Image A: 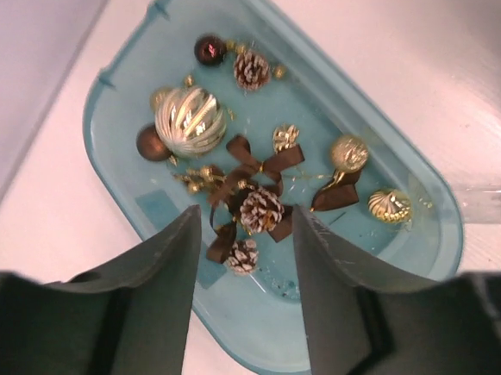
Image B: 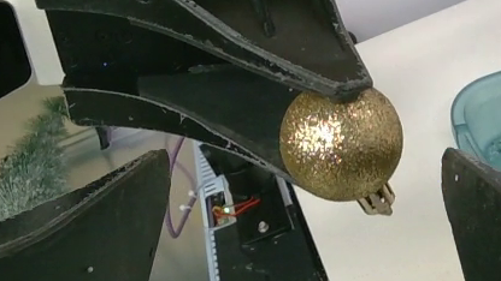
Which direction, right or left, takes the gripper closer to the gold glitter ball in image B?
Right
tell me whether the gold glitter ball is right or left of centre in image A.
Right
